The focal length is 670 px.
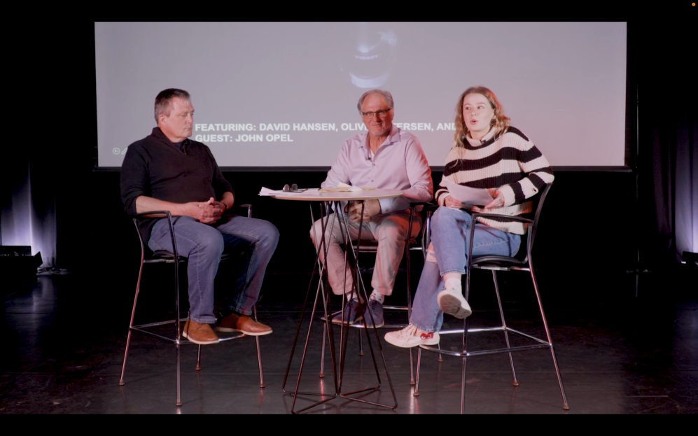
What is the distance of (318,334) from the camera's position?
144 inches

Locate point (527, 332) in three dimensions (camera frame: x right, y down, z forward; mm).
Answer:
(986, 631, 3676)

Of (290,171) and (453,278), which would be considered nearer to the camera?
(453,278)

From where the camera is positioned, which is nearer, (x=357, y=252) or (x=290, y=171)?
(x=357, y=252)

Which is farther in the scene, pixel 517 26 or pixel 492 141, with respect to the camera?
pixel 517 26

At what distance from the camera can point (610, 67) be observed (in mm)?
5305

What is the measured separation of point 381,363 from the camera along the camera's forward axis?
122 inches

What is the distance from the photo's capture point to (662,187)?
5.43 metres

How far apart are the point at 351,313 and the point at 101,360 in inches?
47.7

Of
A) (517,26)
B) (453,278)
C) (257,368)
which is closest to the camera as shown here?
(453,278)

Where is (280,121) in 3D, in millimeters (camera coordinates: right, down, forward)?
(-551, -777, 5348)

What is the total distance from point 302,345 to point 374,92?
1373 mm

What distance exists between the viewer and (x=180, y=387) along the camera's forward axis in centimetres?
277

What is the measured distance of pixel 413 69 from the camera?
531 cm

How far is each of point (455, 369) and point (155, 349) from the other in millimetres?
1504

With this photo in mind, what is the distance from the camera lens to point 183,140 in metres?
3.14

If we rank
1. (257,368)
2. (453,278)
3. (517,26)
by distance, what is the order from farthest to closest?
(517,26) → (257,368) → (453,278)

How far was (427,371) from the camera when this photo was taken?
2.97 m

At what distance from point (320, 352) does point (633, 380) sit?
56.0 inches

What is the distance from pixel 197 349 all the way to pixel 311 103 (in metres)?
2.58

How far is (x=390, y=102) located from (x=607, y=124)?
2.60 meters

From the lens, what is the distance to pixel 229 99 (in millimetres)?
5324

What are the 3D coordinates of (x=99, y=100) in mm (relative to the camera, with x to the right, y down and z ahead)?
(-1996, -942, 5328)
